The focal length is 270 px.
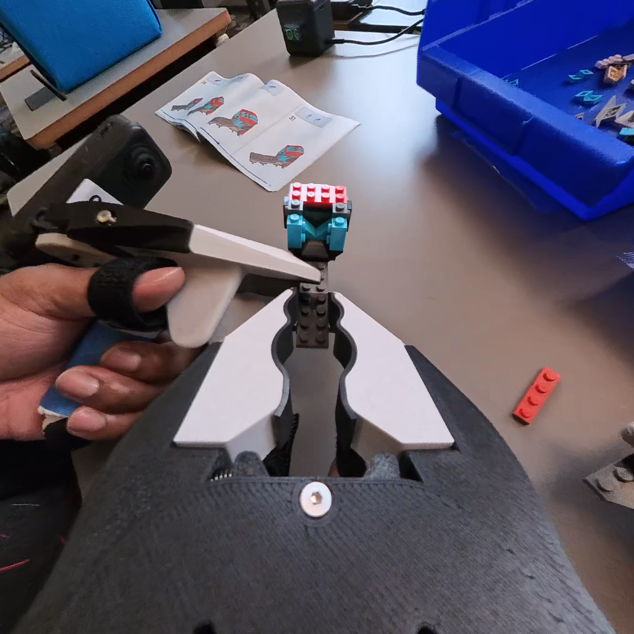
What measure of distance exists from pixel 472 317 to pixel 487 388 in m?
0.044

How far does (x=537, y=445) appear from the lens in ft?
0.427

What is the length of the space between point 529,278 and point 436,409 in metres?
0.150

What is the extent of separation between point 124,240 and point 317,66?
0.438 m

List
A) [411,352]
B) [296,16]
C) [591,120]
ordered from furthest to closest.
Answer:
1. [296,16]
2. [591,120]
3. [411,352]

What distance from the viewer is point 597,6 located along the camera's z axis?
23.9cm

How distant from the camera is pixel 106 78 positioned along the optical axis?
84.5cm

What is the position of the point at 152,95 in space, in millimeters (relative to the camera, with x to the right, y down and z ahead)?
(-317, -427, 513)

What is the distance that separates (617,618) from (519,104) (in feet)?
0.843

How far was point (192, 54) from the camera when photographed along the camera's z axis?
917mm

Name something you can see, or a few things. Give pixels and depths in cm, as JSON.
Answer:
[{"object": "red plate", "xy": [537, 396], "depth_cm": 13.6}, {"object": "table", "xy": [429, 274], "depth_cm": 18.9}, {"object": "open instruction booklet", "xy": [257, 126], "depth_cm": 33.3}, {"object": "lego model", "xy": [315, 219], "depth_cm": 15.0}, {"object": "blue bin", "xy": [528, 113], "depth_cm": 16.3}]

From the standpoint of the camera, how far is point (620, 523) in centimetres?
11.2

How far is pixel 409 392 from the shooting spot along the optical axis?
7.8cm

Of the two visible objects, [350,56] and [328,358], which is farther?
[350,56]

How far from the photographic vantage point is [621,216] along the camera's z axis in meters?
0.172

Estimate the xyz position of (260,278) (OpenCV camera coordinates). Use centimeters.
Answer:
(-3.6, -2.5, 16.9)

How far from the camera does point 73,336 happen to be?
5.60 inches

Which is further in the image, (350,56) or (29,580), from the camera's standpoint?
(350,56)
